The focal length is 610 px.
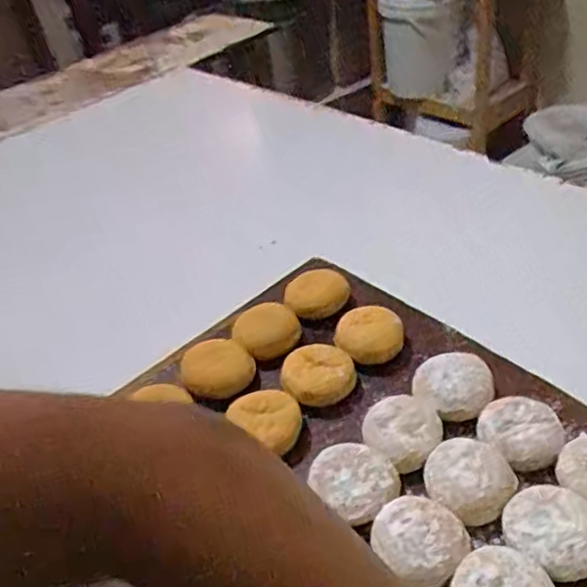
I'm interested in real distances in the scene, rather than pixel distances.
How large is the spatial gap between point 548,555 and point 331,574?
16.02 inches

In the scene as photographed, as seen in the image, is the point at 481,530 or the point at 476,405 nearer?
the point at 481,530

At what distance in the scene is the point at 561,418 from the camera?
67.8 cm

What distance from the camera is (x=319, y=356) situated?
0.771 m

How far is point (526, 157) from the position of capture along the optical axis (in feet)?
6.881

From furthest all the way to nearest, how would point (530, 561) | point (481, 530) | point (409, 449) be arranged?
point (409, 449)
point (481, 530)
point (530, 561)

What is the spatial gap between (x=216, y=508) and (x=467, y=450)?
466 mm

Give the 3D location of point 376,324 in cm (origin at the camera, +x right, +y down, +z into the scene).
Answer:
(11.3, 4.3, 82.8)

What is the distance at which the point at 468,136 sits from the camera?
7.690 feet

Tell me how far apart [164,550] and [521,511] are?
0.464 m

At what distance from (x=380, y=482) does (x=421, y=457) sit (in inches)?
2.56

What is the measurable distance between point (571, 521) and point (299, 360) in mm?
345

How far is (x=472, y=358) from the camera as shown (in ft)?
2.334

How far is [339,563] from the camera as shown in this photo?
0.234 meters

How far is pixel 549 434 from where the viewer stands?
0.642 metres

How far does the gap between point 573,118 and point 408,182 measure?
1.015 metres

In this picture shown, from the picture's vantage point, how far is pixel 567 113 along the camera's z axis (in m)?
1.887

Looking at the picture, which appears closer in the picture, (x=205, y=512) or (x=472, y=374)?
(x=205, y=512)

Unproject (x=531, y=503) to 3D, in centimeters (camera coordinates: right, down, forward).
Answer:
(23.2, 20.4, 58.8)

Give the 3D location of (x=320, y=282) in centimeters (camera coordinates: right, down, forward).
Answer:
(4.0, -1.6, 88.7)

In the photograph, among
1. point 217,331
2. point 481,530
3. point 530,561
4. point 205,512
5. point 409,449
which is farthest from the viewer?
point 217,331

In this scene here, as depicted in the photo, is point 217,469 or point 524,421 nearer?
point 217,469

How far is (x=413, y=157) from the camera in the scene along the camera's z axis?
1182 millimetres
